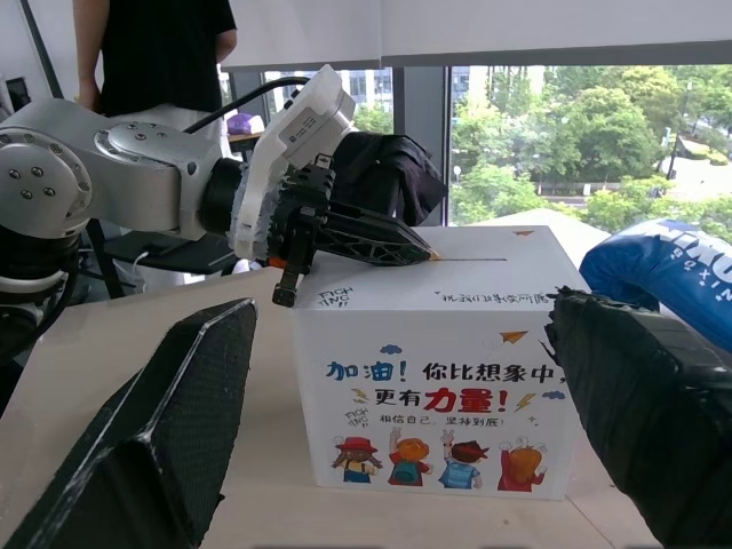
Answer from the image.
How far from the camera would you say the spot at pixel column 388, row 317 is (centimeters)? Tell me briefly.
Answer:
Around 23.8 centimeters.
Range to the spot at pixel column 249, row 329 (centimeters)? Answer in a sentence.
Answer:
The spot at pixel column 249, row 329 sits about 9.8 centimeters away.
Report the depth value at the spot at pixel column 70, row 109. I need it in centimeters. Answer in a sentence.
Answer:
Its depth is about 24.8 centimeters.
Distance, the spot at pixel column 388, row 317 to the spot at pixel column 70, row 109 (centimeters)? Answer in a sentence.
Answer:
It comes to 21.0 centimeters.
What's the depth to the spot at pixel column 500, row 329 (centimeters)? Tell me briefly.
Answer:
23.7 centimeters or so.
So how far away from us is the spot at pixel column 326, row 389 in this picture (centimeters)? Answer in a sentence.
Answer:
I'd say 26.8 centimeters.
